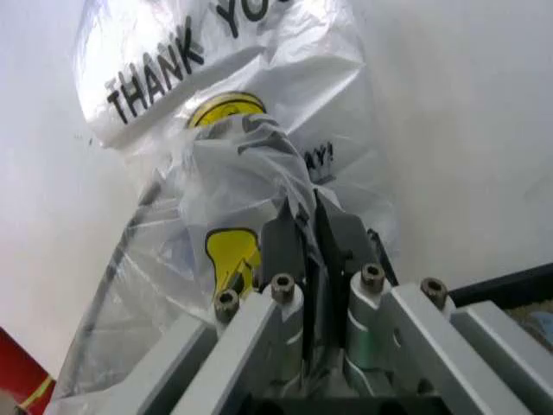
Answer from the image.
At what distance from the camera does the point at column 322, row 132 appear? 30.0 cm
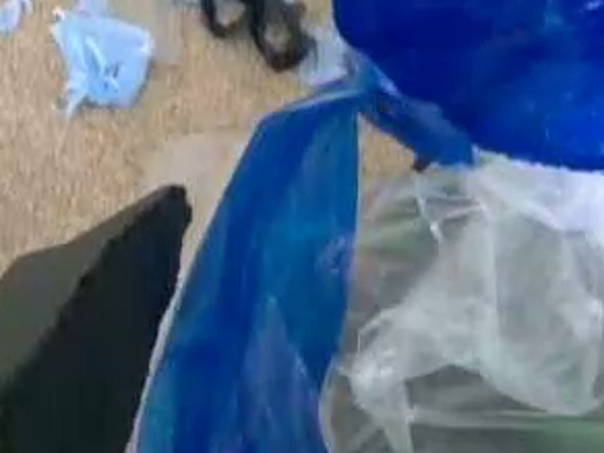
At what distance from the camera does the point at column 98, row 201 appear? 41.5 cm
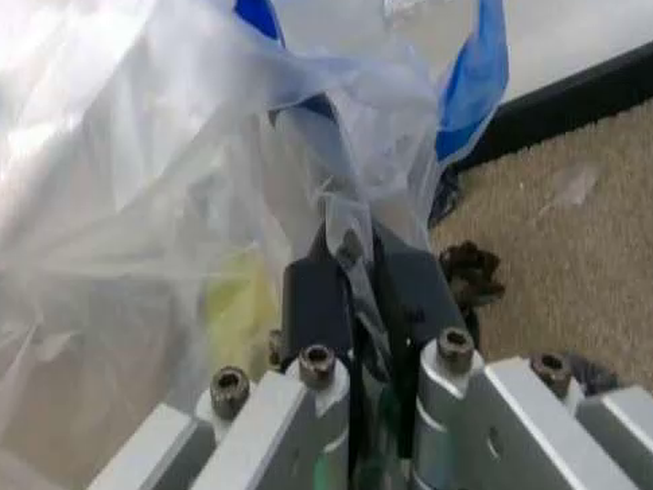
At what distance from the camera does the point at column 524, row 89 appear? 44.4 cm
